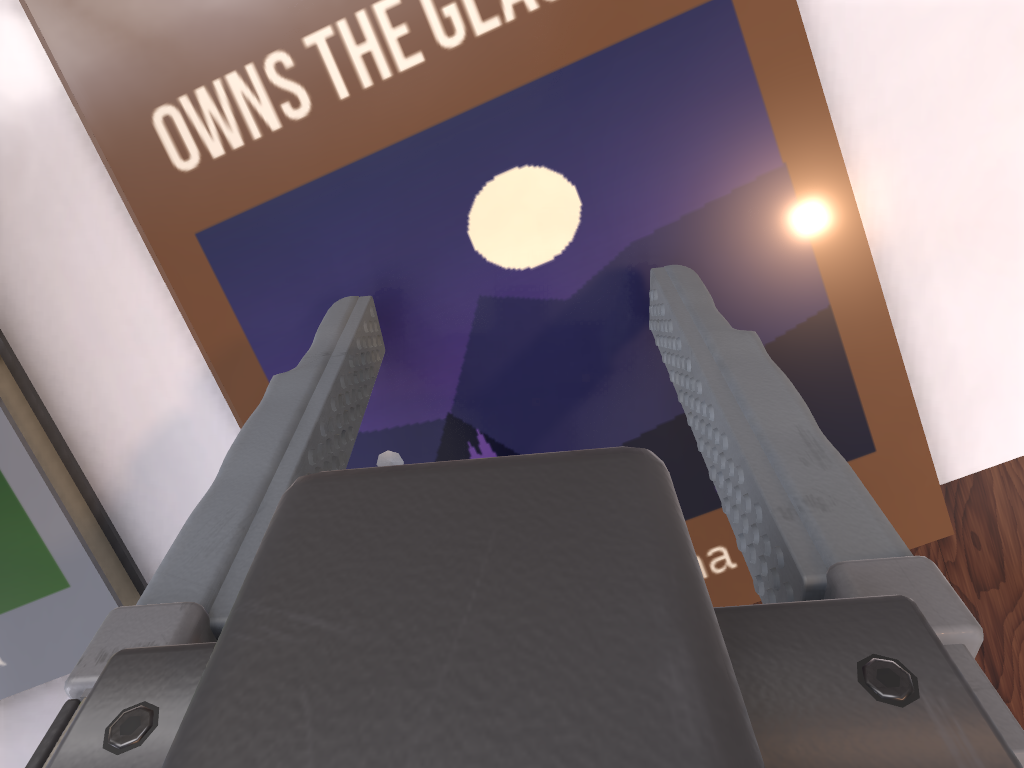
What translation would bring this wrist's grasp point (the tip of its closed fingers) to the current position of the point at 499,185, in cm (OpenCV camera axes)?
(-0.4, -3.6, 1.0)

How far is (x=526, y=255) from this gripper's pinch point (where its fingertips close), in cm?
2.3

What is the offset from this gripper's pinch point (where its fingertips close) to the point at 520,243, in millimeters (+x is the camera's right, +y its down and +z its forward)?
(2, -21, 13)

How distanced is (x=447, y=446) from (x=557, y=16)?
0.404ft

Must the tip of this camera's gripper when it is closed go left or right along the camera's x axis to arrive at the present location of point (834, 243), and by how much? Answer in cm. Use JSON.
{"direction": "right", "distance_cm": 9.0}

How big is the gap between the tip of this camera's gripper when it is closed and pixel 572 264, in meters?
0.027

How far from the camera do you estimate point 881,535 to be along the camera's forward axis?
0.264ft

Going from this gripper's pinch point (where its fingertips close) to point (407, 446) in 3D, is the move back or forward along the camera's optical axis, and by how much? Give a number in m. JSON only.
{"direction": "forward", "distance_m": 0.027}

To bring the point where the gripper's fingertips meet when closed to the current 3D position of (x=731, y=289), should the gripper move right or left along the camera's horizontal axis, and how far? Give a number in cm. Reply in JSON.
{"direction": "right", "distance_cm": 6.2}

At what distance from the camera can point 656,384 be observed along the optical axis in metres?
0.188

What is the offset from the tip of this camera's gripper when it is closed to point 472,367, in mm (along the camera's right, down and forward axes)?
(-12, 14, 21)

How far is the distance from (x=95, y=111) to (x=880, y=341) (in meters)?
0.231

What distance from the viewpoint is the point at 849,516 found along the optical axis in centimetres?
8.4

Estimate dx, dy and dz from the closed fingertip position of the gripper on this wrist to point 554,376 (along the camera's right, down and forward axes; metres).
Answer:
(0.012, 0.017, 0.021)

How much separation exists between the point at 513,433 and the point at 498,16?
11.5 cm

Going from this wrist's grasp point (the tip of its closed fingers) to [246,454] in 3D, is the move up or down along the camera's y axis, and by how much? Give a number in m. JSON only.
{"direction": "down", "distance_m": 0.031}

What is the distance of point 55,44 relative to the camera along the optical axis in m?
0.173

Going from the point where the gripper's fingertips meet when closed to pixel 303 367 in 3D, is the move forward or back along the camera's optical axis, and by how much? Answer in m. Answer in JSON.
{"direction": "back", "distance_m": 0.034}

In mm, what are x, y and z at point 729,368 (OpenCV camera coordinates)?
(40, -3, 116)

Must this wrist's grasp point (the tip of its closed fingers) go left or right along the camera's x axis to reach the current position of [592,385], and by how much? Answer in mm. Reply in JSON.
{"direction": "right", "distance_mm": 24}
